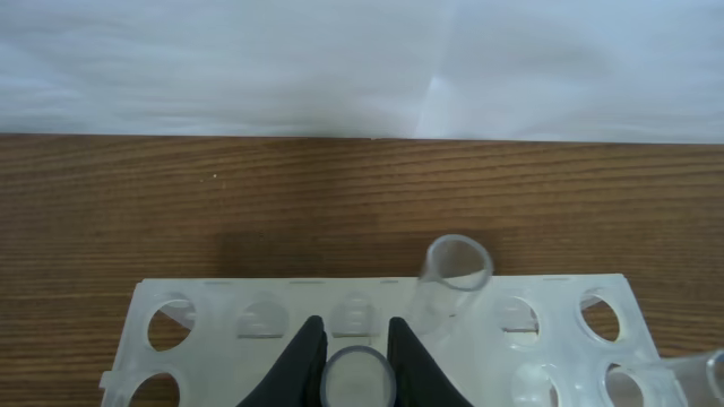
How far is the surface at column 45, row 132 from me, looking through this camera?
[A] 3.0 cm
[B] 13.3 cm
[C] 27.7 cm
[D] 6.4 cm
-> C
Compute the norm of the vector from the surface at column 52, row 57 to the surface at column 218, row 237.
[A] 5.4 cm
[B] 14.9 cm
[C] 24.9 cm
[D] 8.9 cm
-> B
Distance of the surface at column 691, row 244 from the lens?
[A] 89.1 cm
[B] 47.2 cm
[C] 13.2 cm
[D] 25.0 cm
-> D
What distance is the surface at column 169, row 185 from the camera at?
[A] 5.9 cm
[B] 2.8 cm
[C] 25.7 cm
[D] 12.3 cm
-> C
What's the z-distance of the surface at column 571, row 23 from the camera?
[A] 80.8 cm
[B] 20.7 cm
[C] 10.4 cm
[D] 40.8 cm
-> B
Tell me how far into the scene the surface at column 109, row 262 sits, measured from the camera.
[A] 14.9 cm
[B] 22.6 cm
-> B
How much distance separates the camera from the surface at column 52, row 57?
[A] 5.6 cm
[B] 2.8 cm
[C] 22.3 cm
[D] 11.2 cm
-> C
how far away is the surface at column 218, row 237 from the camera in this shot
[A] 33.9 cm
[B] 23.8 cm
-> B
